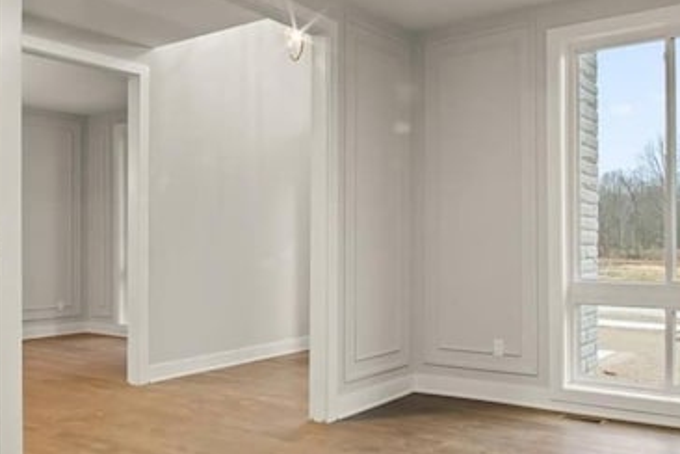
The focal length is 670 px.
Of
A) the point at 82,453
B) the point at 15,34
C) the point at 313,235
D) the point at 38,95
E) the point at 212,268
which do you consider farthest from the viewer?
the point at 38,95

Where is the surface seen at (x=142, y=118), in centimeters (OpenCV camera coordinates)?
(-161, -89, 565)

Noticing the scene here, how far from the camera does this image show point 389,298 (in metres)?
4.73

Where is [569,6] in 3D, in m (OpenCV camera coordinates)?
(1.50, -1.43, 4.31)

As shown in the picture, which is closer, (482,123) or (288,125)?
(482,123)

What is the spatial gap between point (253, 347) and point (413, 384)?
81.4 inches

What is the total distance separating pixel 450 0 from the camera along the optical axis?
435 centimetres

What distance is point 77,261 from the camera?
351 inches

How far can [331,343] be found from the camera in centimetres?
419

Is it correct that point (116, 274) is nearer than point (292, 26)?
No

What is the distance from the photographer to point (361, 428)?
3940mm

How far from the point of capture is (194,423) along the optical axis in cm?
416

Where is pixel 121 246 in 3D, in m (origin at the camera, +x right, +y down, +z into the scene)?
(-2.71, 0.26, 8.56)

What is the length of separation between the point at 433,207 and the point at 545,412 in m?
1.64

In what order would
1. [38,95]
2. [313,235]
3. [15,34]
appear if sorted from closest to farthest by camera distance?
1. [15,34]
2. [313,235]
3. [38,95]

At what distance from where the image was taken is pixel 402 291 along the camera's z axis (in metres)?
4.86

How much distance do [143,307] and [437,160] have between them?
8.66 ft

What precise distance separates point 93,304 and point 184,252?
359cm

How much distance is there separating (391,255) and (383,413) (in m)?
1.12

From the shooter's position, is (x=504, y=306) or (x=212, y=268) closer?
(x=504, y=306)

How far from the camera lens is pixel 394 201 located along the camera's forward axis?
15.7ft

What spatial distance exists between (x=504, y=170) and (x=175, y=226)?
2.88 metres

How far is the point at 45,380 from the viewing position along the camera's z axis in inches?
222
